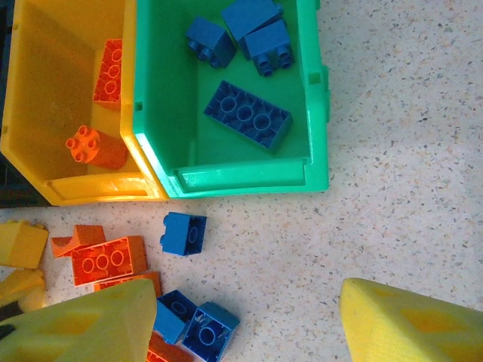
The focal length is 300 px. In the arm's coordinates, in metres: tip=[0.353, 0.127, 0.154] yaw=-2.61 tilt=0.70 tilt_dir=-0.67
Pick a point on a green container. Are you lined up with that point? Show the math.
Green container: at (249, 181)
Going straight down, the gripper lands at: (300, 260)
Offset right in the image ≈ -0.028 m
Offset up in the image ≈ 0.056 m
Image right, in the arm's axes = (cos(yaw), sin(yaw)) = (cos(-2.61), sin(-2.61)) = (-0.862, -0.507)
Image up, in the arm's axes = (-sin(yaw), cos(yaw)) = (0.507, -0.862)
Move = offset right * image right + offset up * image up = -0.028 * (-0.862, -0.507) + 0.056 * (0.507, -0.862) = (0.053, -0.034) m
Goal = tip + move = (0.353, 0.127) + (0.053, -0.034) = (0.406, 0.093) m
Length of the move = sqrt(0.053^2 + (-0.034)^2) = 0.063 m
Lined up (within 0.02 m)? 0.063 >= 0.02, so no
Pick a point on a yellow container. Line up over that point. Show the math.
Yellow container: at (45, 75)
Going straight down, the gripper lands at: (300, 260)
Offset right in the image ≈ -0.206 m
Offset up in the image ≈ 0.158 m
Image right, in the arm's axes = (cos(yaw), sin(yaw)) = (cos(-2.61), sin(-2.61)) = (-0.862, -0.507)
Image up, in the arm's axes = (-sin(yaw), cos(yaw)) = (0.507, -0.862)
Move = offset right * image right + offset up * image up = -0.206 * (-0.862, -0.507) + 0.158 * (0.507, -0.862) = (0.258, -0.032) m
Goal = tip + move = (0.353, 0.127) + (0.258, -0.032) = (0.611, 0.095) m
Length of the move = sqrt(0.258^2 + (-0.032)^2) = 0.260 m
Lined up already (within 0.02 m)? 0.260 >= 0.02, so no
